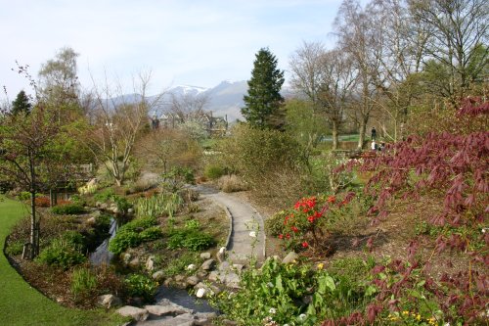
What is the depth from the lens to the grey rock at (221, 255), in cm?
857.0
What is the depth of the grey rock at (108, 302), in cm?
605.1
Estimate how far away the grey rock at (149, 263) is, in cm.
898.0
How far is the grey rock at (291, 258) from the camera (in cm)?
766.4
